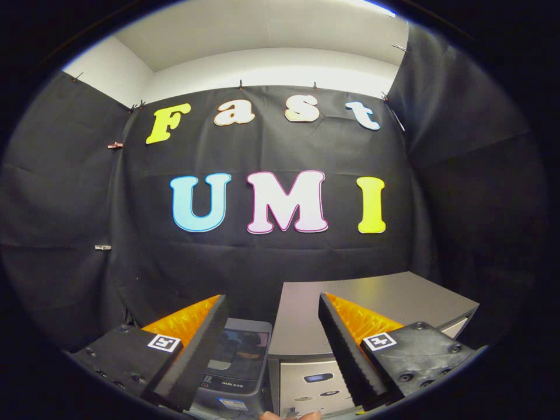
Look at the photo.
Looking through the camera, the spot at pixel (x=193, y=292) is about 42.7 centimetres away.
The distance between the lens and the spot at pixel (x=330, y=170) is 48.0 centimetres.
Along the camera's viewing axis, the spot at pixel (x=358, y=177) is 47.8 centimetres out.
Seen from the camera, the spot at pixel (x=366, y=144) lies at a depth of 49.0 centimetres.
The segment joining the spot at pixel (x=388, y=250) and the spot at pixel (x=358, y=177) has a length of 24.2 centimetres.
